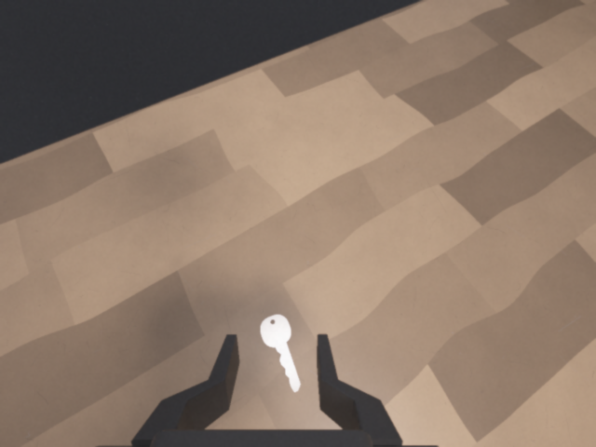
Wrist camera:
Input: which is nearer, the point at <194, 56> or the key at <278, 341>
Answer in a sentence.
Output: Pretty sure it's the key at <278, 341>.
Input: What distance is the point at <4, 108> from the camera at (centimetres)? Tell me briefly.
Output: 128.0 cm, roughly.
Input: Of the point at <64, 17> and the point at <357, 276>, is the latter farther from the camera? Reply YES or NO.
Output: NO
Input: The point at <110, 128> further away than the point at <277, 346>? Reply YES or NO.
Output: YES
